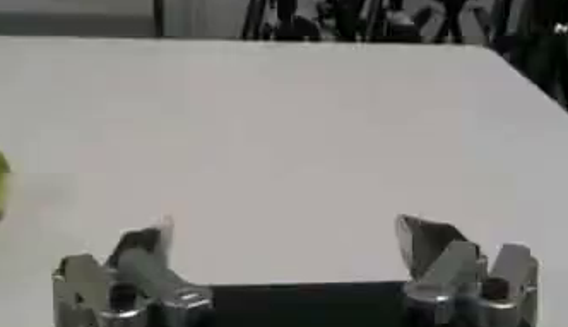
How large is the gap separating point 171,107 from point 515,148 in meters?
0.307

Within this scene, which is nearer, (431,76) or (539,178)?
(539,178)

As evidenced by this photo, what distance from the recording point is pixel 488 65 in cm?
66.0

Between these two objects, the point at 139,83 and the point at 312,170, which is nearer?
the point at 312,170

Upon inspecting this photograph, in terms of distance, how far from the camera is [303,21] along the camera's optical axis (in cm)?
120.1

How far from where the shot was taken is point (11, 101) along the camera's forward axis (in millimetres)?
520

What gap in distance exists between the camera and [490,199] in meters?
0.410

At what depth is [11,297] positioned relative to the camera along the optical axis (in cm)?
30.7

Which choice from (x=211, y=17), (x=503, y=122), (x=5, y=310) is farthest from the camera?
(x=211, y=17)

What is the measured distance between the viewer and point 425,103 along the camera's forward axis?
0.555m

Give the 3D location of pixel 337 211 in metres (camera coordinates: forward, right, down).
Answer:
(0.391, 0.036, 0.032)

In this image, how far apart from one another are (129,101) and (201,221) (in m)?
0.206

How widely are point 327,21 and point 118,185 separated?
3.156 feet

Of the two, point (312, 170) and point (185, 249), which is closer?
point (185, 249)

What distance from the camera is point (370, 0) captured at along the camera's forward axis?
1299mm

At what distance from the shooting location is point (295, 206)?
0.393 m

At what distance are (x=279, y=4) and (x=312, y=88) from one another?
23.91 inches

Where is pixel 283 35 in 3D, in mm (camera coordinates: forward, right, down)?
(1171, -2, -269)

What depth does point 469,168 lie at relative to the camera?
44.9cm

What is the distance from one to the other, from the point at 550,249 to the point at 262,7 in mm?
971

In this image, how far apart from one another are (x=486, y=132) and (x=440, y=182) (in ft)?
0.357

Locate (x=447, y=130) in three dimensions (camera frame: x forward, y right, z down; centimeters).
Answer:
(50.7, 14.6, -3.0)

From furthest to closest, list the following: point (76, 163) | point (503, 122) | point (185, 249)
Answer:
1. point (503, 122)
2. point (76, 163)
3. point (185, 249)
